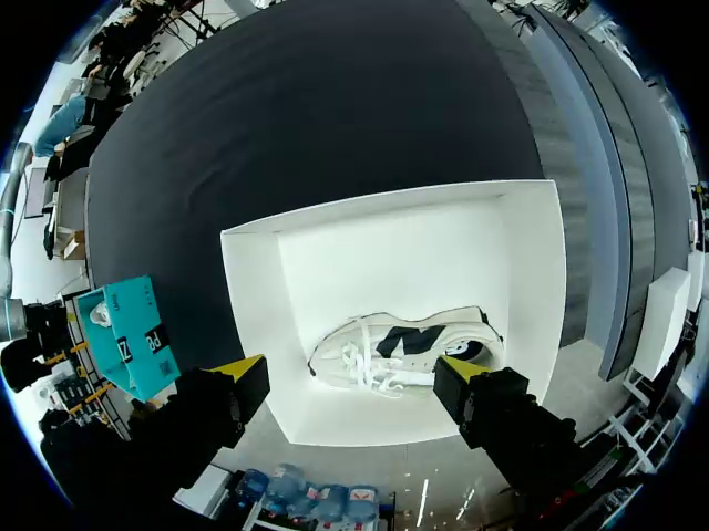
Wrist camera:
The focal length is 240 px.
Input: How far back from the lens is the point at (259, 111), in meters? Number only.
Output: 0.335
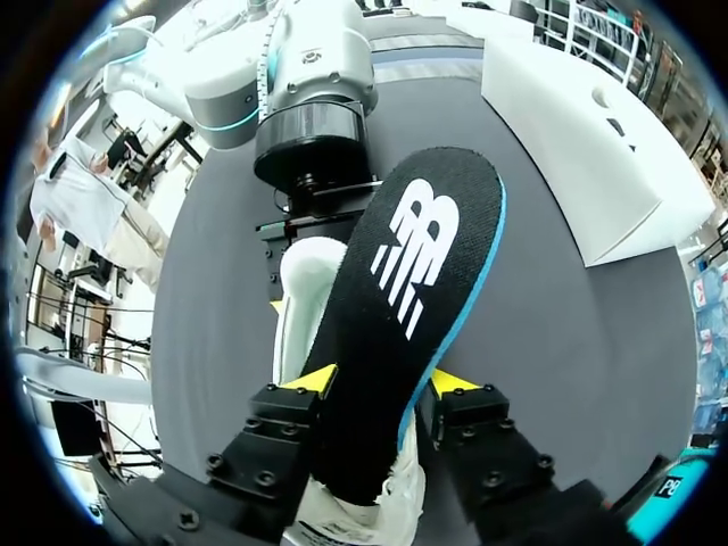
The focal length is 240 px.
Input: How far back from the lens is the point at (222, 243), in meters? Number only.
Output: 0.303
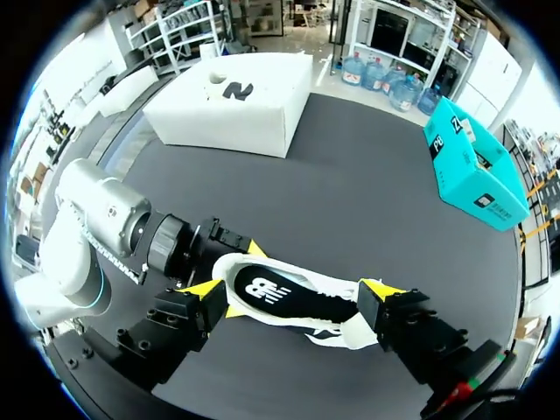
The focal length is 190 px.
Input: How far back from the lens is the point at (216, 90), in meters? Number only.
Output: 0.414
